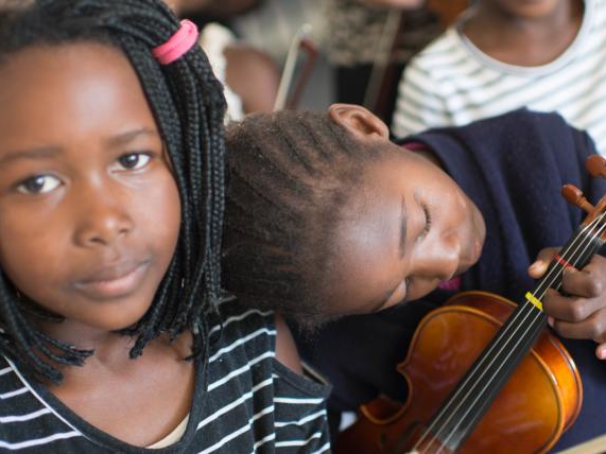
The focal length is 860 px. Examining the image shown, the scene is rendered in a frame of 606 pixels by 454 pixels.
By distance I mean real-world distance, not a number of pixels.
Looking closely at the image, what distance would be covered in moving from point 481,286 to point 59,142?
0.48 m

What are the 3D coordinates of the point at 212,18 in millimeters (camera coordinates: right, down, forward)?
(-147, -340, 1414)

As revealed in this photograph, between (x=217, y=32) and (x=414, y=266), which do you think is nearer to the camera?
(x=414, y=266)

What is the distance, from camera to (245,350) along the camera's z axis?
2.65 feet

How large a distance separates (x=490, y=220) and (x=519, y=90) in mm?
275

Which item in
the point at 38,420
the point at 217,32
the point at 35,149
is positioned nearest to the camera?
the point at 35,149

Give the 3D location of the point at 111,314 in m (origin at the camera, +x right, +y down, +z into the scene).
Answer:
(-0.14, 0.06, 0.64)

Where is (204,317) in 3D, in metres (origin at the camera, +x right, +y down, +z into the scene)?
(-0.09, 0.08, 0.76)

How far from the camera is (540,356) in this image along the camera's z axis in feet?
2.51

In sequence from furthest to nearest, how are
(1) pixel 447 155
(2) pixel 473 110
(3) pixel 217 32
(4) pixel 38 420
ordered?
(3) pixel 217 32
(2) pixel 473 110
(1) pixel 447 155
(4) pixel 38 420

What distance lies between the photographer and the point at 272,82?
136 cm

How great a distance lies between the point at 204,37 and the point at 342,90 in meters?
0.31

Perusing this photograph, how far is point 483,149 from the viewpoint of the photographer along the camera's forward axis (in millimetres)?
898

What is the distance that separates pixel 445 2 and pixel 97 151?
96cm

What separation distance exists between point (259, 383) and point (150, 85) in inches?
12.3

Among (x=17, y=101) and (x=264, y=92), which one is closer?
(x=17, y=101)

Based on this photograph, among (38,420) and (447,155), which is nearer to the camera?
(38,420)

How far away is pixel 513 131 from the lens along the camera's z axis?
0.91 m

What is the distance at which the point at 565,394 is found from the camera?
752mm

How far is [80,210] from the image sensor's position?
582mm

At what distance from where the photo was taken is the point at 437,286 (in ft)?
2.83

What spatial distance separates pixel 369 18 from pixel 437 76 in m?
0.41

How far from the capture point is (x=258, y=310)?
0.82 metres
